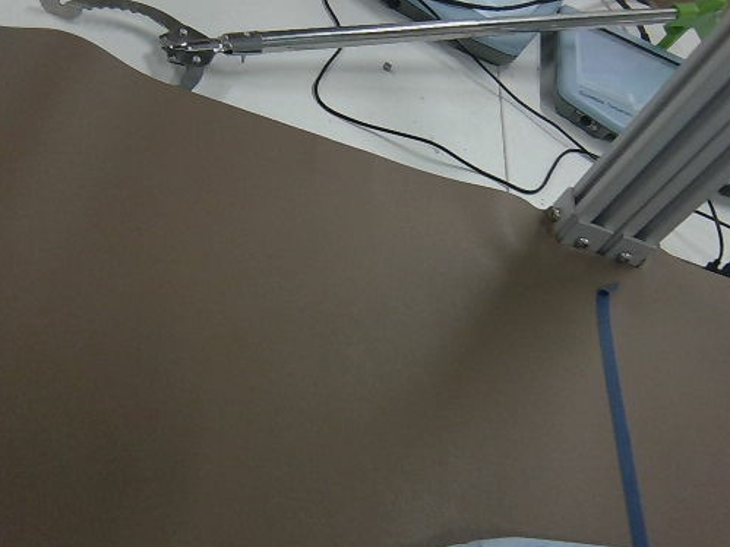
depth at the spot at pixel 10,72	36.8 cm
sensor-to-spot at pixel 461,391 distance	35.3 cm
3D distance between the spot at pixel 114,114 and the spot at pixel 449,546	28.5 cm
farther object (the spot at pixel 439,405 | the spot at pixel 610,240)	the spot at pixel 610,240
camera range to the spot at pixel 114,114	37.8 cm
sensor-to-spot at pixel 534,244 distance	44.7 cm
